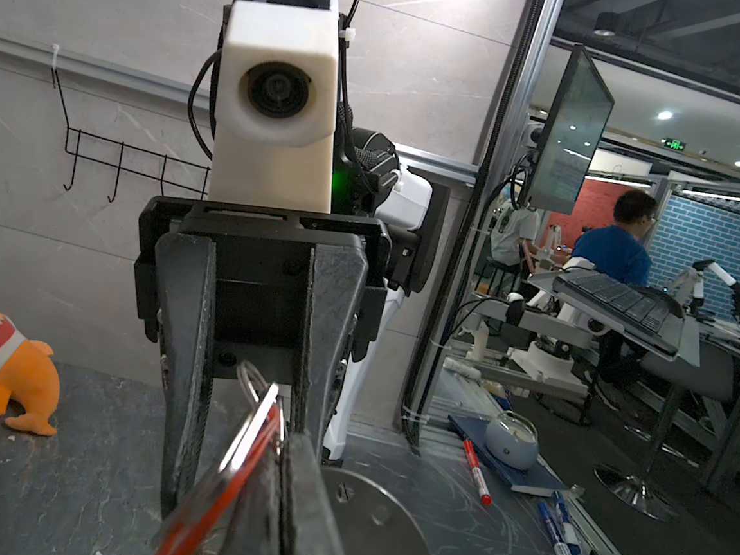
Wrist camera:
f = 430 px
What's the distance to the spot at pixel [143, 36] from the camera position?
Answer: About 61.6cm
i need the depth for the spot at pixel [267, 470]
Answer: About 8.5cm
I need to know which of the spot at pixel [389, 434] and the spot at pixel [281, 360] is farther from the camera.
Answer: The spot at pixel [389, 434]
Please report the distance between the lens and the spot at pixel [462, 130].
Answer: About 77.1cm
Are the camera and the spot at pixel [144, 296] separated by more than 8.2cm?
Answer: Yes
